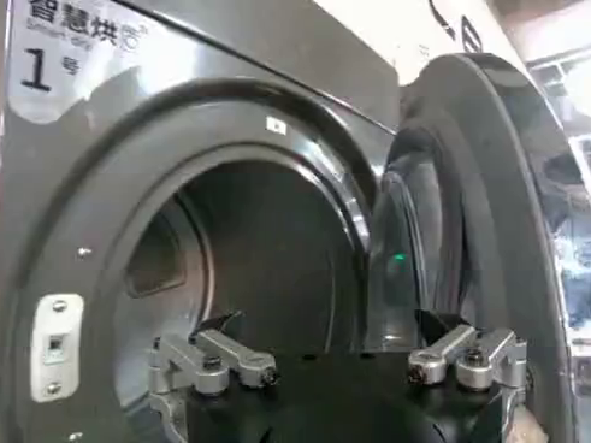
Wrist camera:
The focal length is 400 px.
Q1. Check which of the dryer at (0, 228) and the spot at pixel (130, 101) is farther from the camera.
A: the spot at pixel (130, 101)
B: the dryer at (0, 228)
A1. A

Q2. Compute the depth of the spot at pixel (359, 334) in camera coordinates.
A: 153.3 centimeters
B: 99.6 centimeters
C: 42.1 centimeters
D: 64.8 centimeters
A2. D

Q3. Looking at this photo, is the spot at pixel (13, 100) or the spot at pixel (182, 66) farther from where the picture was taken?
A: the spot at pixel (182, 66)
B: the spot at pixel (13, 100)
A3. A

Q4. Is it the spot at pixel (319, 326) or the spot at pixel (98, 288) that's farther from the camera?
A: the spot at pixel (319, 326)
B: the spot at pixel (98, 288)
A4. A

Q5. For this image, determine the depth of the spot at pixel (1, 394).
A: 66.5 centimeters
B: 31.1 centimeters
A5. B

